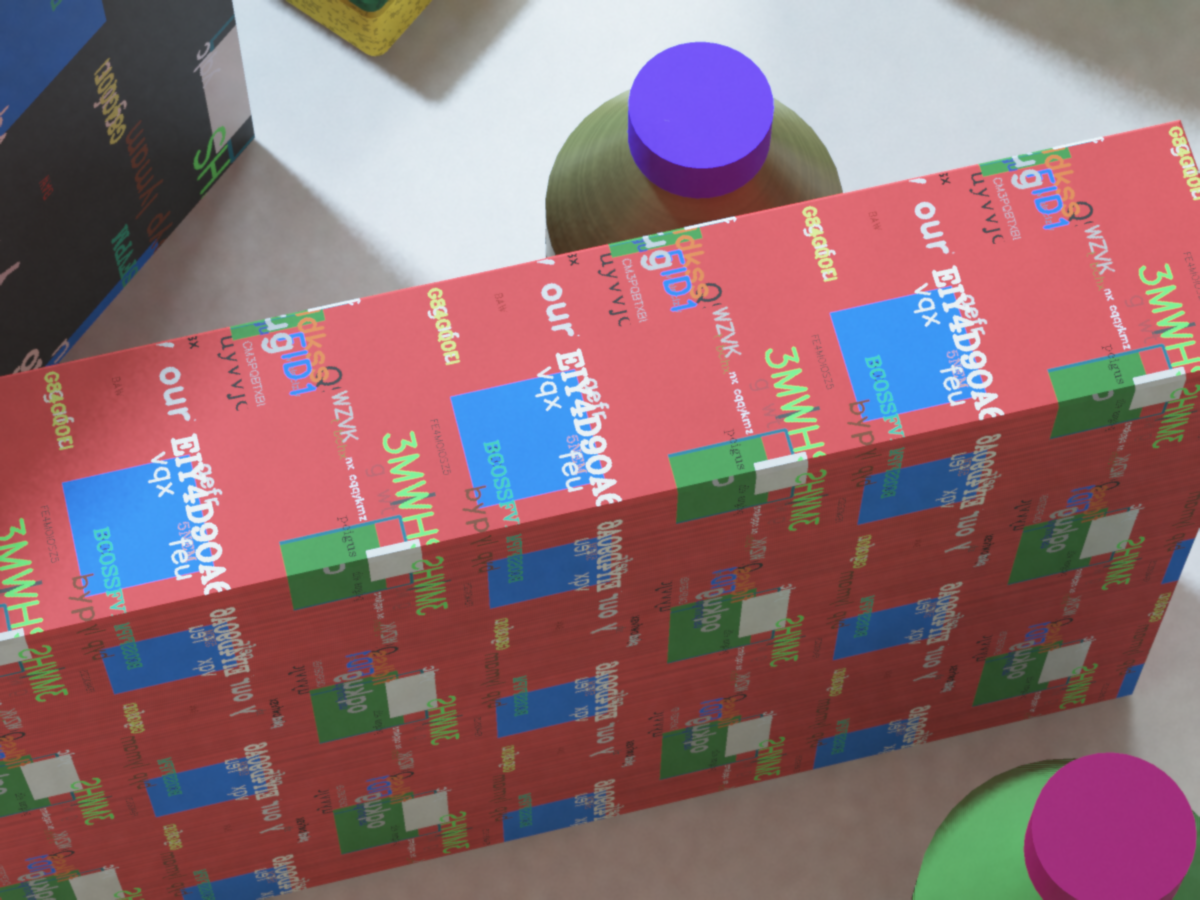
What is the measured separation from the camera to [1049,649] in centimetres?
79.3

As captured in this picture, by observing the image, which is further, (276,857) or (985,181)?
(276,857)

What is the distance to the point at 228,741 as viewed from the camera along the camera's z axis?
0.72 metres

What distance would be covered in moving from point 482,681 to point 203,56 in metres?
0.20

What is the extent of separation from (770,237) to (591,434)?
54mm

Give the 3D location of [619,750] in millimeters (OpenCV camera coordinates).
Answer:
(4, 66, 783)

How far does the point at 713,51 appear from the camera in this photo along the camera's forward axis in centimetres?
74.0

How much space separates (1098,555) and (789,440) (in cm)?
10.9

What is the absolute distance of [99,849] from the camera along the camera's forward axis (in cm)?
75.8

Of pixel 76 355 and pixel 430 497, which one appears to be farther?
pixel 76 355

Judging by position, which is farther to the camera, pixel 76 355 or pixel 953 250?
pixel 76 355

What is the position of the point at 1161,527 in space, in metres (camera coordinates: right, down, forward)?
(0.117, 0.016, 0.740)

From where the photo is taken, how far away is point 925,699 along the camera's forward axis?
2.633ft

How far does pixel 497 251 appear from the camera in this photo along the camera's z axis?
885 millimetres

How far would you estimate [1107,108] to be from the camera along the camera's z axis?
0.90 meters

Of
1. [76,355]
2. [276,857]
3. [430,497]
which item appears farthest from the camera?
[76,355]

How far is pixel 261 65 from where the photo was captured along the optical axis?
90.6cm

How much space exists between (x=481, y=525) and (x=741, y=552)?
63 mm

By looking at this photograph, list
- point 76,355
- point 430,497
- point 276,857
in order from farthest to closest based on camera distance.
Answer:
point 76,355, point 276,857, point 430,497

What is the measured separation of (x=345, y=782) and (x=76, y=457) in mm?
126

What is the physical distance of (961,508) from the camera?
0.70 meters

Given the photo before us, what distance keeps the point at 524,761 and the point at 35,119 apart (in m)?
0.18

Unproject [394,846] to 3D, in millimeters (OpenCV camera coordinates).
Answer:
(-46, 89, 804)
